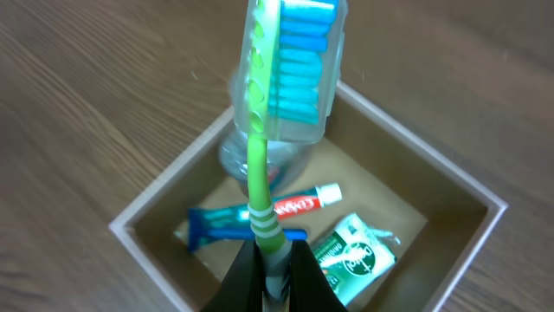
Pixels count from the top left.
Question: Do you have the small toothpaste tube in sight?
Answer: Yes

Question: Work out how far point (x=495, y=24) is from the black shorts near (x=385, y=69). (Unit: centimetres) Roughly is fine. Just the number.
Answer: Black shorts not found

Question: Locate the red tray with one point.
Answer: Can't see any red tray

Question: Find the green toothbrush. Give the pixel, then the depth in centimetres.
Answer: (x=259, y=173), 8 cm

Question: Check: point (x=451, y=91) nearer than 80 cm to camera?
Answer: Yes

